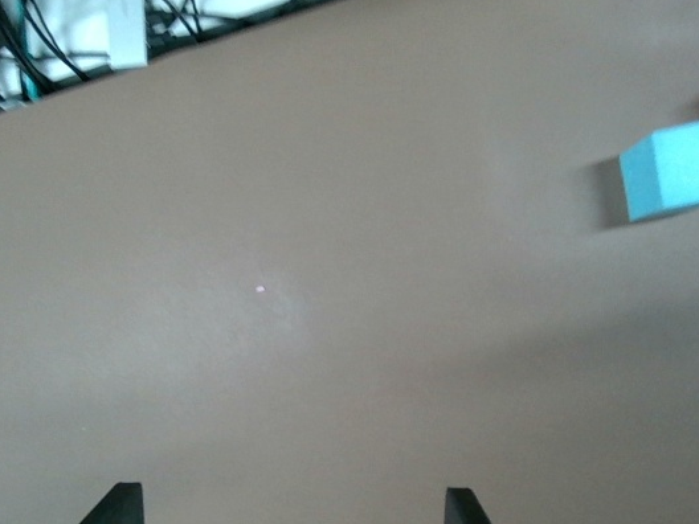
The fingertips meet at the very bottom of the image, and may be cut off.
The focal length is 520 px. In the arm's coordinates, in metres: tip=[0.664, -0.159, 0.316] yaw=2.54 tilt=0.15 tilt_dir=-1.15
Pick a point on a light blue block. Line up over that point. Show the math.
Light blue block: at (689, 164)
Spot straight below the gripper: (361, 380)
Error right in the image ≈ 0.258 m
Error up in the image ≈ 0.172 m
Image right, in the arm's axes = (cos(yaw), sin(yaw)) = (cos(2.54), sin(2.54)) = (-0.824, 0.566)
Image up, in the arm's axes = (-sin(yaw), cos(yaw)) = (-0.566, -0.824)
Move = error right · image right + error up · image up = 0.258 · (-0.824, 0.566) + 0.172 · (-0.566, -0.824) = (-0.310, 0.004) m
New position = tip + move = (0.664, -0.159) + (-0.310, 0.004) = (0.354, -0.155) m
Distance to move = √((-0.310)² + 0.004²) = 0.310 m
Already lined up (within 0.02 m)? 0.310 ≥ 0.02, so no
